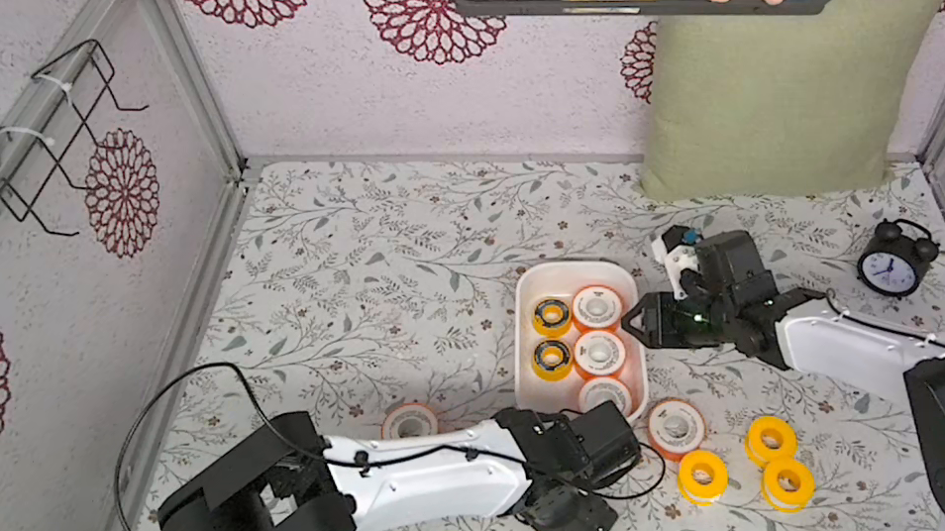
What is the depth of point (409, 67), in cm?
114.8
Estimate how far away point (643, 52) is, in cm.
114.3
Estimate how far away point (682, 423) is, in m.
0.927
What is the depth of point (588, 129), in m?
1.243
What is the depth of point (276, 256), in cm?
111.9
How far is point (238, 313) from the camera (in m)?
1.054
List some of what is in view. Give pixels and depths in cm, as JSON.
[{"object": "black alarm clock", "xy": [898, 253], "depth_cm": 102.0}, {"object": "yellow tape roll top", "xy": [769, 438], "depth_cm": 92.0}, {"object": "green pillow", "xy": [742, 104], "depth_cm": 103.2}]
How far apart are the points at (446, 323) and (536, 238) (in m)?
0.198
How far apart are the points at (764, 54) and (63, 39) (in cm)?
85.6
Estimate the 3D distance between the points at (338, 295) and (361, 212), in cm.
15.7
